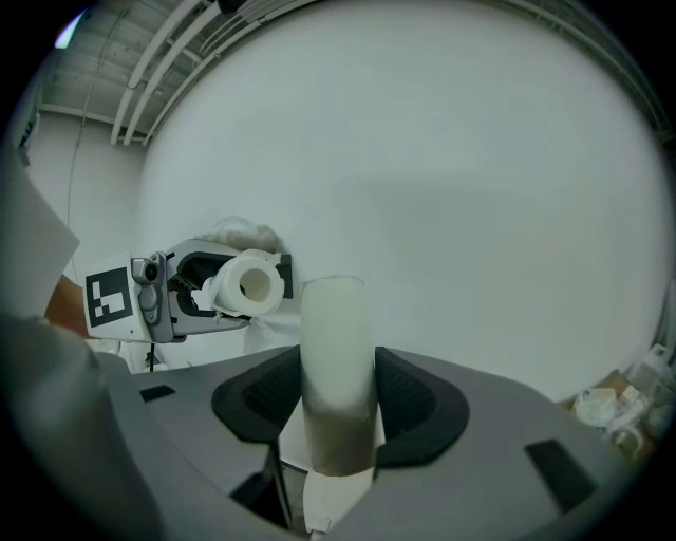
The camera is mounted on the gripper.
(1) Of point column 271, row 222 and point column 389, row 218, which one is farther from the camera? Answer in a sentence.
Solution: Point column 271, row 222 is the farther one.
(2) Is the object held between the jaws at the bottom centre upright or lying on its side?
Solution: It is being held upright.
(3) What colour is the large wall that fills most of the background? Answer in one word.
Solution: White
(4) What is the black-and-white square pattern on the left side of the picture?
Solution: A printed fiducial marker
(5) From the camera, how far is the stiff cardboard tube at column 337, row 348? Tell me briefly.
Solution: Looks like 8.5 cm.
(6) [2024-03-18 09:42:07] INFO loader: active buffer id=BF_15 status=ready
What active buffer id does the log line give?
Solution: The active buffer id is BF_15.
